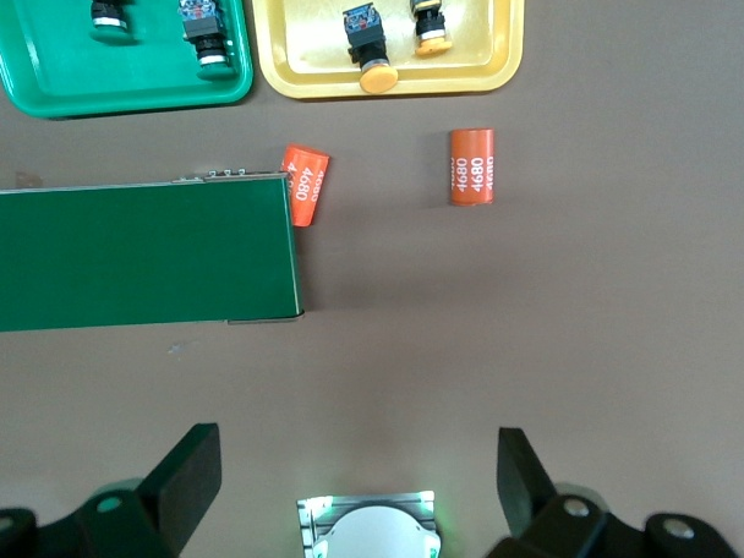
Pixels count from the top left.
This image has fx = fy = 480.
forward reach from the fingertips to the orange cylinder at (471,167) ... 0.350 meters
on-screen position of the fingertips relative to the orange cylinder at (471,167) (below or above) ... Below
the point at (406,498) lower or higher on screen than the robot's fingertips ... Lower
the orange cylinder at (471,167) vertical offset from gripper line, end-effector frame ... Up 0.125 meters
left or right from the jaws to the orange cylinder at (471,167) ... Right
